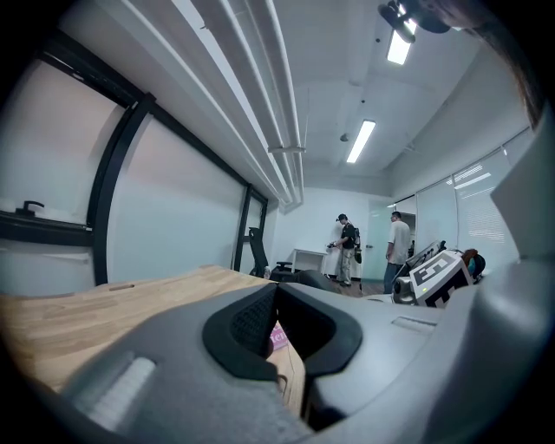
far object point (219, 270) vs point (284, 129): point (284, 129)
point (359, 225) camera distance: 3.3 metres
point (186, 191) depth from viewpoint: 1.0 metres
point (324, 232) depth (from camera): 3.5 metres
range point (219, 270) to point (284, 129): 2.4 metres
point (379, 177) camera distance: 3.4 metres
